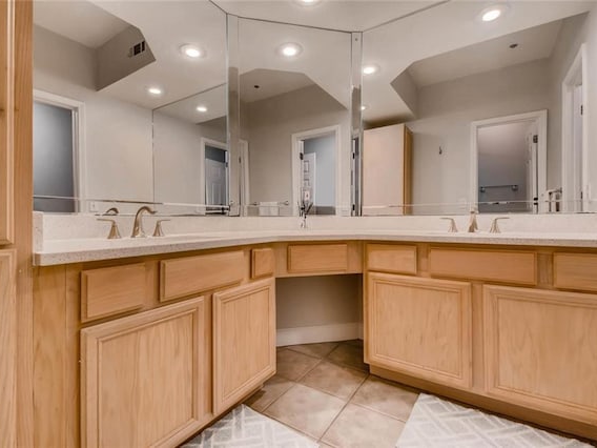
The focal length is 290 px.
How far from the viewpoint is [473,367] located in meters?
1.46

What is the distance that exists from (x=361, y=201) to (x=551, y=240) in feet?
4.00

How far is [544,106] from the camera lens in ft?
5.92

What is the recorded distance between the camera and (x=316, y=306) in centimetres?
236

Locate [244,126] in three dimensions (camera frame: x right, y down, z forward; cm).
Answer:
(-40, -71, 214)

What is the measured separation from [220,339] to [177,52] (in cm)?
172

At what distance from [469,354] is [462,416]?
0.97 ft

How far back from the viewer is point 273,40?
86.2 inches

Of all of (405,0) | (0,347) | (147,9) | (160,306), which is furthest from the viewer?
(405,0)

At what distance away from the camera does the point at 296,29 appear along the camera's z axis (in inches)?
86.9

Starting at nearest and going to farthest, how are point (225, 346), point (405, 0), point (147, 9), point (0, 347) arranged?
point (0, 347), point (225, 346), point (147, 9), point (405, 0)

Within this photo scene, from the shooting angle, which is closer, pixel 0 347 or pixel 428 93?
pixel 0 347

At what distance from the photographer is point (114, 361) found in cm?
90

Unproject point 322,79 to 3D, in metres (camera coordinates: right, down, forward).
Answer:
(0.18, -1.14, 2.33)

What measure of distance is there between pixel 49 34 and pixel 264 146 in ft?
4.32

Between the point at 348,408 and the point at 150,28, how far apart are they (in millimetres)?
2341

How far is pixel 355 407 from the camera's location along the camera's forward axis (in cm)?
152

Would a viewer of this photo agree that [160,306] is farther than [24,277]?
Yes

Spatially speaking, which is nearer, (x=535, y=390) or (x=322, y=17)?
(x=535, y=390)

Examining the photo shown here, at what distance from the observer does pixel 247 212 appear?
84.9 inches

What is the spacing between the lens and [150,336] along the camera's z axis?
3.26ft

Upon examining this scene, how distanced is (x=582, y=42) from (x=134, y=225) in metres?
2.61

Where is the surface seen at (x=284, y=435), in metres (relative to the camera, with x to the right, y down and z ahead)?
(-0.07, 0.94, 1.31)
